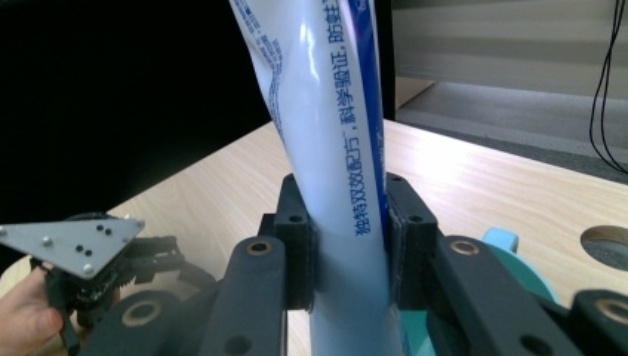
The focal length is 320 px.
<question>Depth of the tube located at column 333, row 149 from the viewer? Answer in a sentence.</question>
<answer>The tube located at column 333, row 149 is at a depth of 73 millimetres.</answer>
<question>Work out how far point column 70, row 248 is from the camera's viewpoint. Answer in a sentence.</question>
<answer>Point column 70, row 248 sits 236 millimetres from the camera.</answer>
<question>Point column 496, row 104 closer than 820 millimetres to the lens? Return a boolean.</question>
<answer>false</answer>
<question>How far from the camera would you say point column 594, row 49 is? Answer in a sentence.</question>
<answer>Along the camera's viewing axis, point column 594, row 49 is 1090 millimetres out.</answer>
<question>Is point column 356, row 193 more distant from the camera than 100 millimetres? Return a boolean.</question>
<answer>false</answer>
